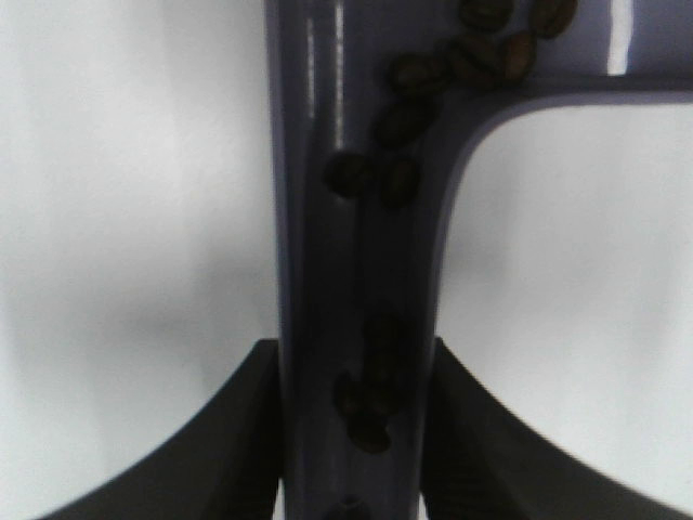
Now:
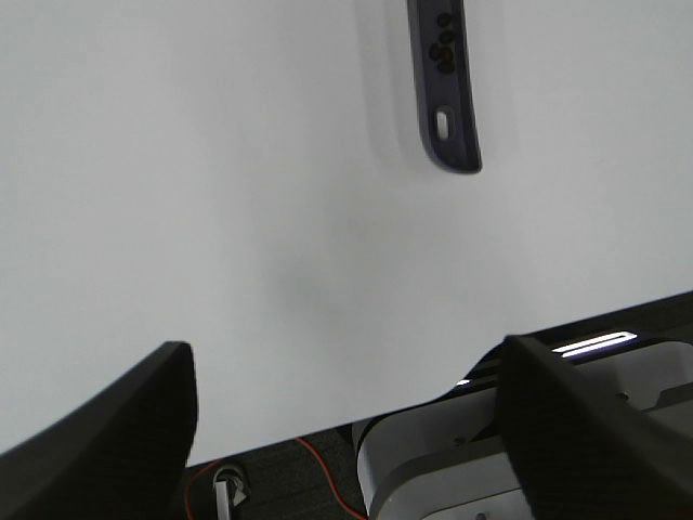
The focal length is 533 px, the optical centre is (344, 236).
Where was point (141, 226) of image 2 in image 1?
out of view
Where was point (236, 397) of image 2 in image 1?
out of view
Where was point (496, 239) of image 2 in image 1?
out of view
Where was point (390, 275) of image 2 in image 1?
out of view
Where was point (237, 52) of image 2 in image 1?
[119, 275]
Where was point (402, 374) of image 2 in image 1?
out of view
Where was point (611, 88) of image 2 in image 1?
out of view
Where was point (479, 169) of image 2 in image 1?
out of view
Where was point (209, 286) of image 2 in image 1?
out of view
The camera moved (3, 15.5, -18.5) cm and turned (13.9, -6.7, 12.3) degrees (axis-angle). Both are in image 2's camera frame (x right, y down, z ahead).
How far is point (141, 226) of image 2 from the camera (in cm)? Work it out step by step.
In image 1: out of view, so can't triangulate
Depth by eye ≈ 31.2 cm
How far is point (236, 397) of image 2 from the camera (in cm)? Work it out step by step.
In image 1: out of view, so can't triangulate
Depth by eye ≈ 31.3 cm
